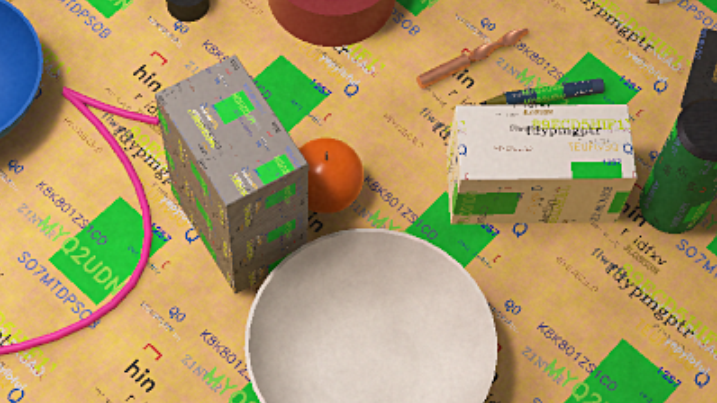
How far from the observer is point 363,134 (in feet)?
3.91

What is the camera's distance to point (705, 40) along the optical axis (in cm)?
124.5

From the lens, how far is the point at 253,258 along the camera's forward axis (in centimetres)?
108.3

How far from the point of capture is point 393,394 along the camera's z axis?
1.09m

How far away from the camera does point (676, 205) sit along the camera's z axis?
1115mm

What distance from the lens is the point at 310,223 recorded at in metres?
1.15

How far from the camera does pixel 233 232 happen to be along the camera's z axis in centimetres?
102.5

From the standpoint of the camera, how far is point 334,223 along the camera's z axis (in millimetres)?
1154
